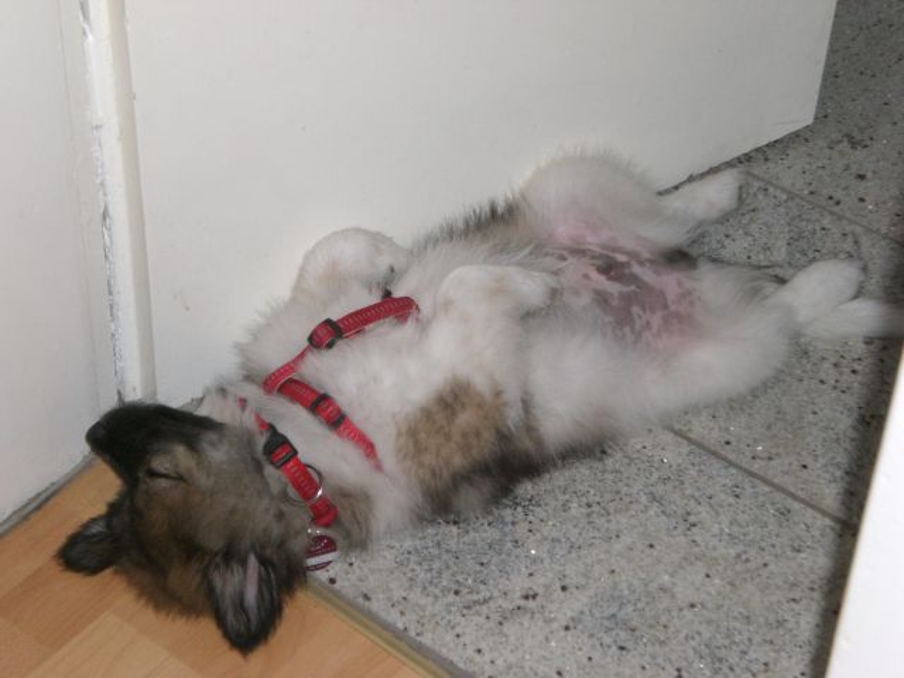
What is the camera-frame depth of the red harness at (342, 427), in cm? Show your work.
Edges: (386, 293), (315, 570)
True size across the view ≈ 21.0 cm
Size in pixels = √((386 − 315)² + (570 − 293)²) = 286 px
Focal length ≈ 2270 px
Depth = focal length × true size ÷ size in pixels = 2270 × 21.0 ÷ 286 = 166.7 cm
